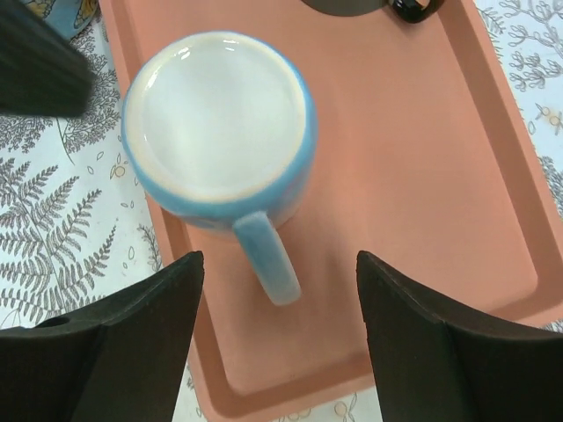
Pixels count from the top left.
Of the surface at <356, 15> and the surface at <378, 307>, the more distant from the viewpoint is the surface at <356, 15>.
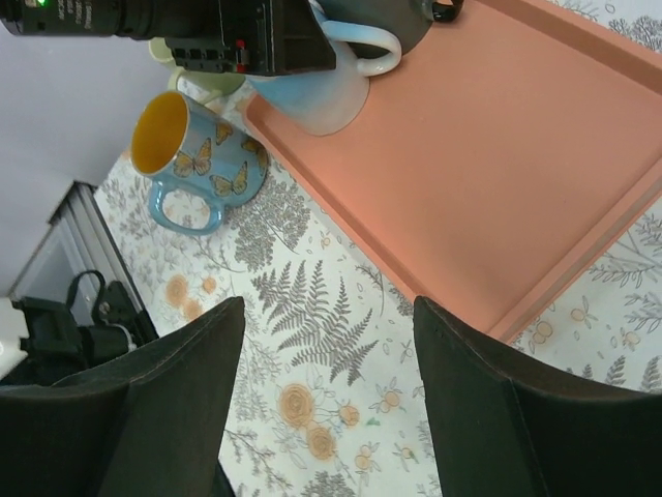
Of the surface at <597, 139> and the surface at <99, 197>, the more distant from the viewpoint is the surface at <99, 197>.
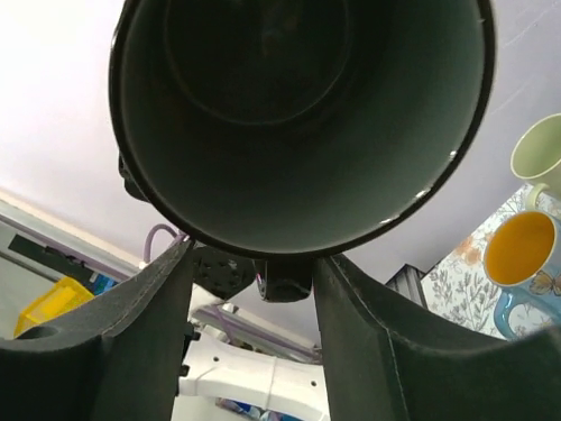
Of the surface at <228, 265> and the surface at <103, 67>, the more distant from the viewpoint is the surface at <103, 67>.
